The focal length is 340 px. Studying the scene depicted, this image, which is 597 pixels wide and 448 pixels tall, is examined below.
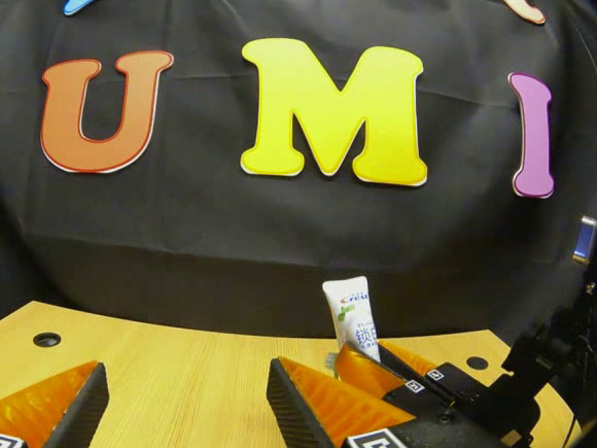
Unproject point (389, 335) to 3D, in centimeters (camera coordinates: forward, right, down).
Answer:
(59.7, 19.1, 23.6)

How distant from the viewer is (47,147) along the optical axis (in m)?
0.474

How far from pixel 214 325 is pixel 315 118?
0.449m

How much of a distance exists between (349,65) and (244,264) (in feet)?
1.447

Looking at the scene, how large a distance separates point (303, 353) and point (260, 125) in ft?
1.441

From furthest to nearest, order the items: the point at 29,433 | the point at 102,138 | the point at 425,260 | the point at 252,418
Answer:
the point at 425,260 > the point at 102,138 > the point at 252,418 > the point at 29,433

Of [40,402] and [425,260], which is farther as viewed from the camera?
[425,260]

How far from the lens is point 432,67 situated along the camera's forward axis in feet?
1.784

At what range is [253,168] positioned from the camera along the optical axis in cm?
53.3

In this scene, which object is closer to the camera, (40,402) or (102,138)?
(40,402)

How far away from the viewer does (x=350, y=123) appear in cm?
54.2

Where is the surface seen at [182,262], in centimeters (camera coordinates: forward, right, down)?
(52.6, -19.3, 7.4)

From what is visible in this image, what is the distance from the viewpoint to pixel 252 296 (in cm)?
55.1

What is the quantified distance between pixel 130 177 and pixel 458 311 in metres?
0.702

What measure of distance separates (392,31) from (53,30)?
2.340 ft

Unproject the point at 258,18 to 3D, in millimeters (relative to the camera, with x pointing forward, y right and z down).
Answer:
(508, -38, -438)

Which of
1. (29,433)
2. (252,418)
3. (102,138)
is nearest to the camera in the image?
(29,433)

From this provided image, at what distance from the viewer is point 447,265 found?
58.3 centimetres

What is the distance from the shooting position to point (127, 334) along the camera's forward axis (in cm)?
47.7

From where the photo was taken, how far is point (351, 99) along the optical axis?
1.762 ft

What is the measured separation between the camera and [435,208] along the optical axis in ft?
1.871

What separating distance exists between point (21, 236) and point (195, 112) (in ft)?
1.437

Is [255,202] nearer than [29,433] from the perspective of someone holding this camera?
No
